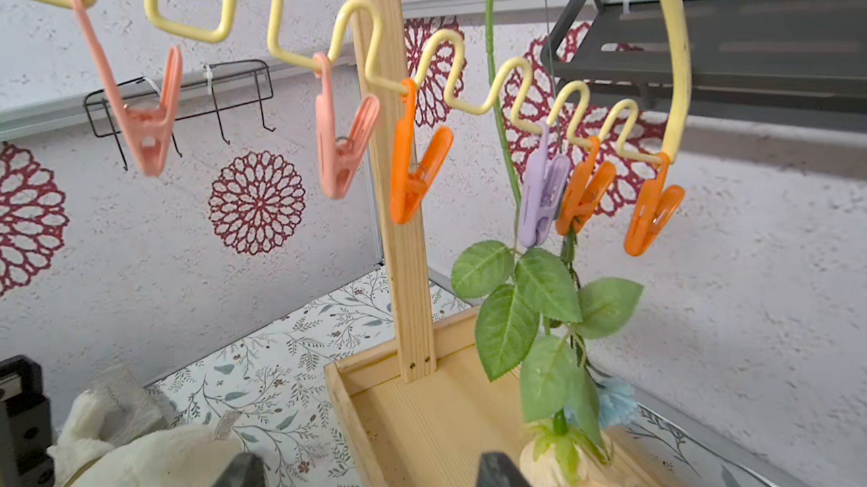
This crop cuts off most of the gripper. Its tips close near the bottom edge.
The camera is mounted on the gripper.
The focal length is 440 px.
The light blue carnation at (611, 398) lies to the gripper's right.
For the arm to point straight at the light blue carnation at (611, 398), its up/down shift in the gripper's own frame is 5.8 in down.
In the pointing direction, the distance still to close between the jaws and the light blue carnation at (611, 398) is 6.4 in.
